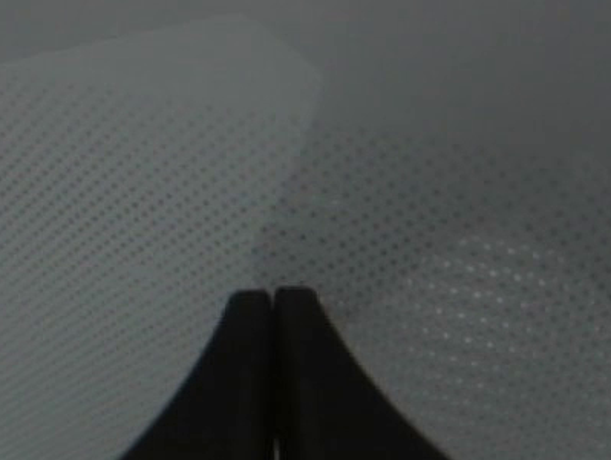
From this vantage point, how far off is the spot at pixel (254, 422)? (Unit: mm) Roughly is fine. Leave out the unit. 84
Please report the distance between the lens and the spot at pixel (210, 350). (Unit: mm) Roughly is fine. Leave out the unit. 99
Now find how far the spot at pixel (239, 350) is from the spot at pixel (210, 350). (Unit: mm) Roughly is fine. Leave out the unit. 4
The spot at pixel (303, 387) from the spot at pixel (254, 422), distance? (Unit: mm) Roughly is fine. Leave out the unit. 8
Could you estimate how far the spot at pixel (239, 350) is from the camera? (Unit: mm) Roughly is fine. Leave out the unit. 98
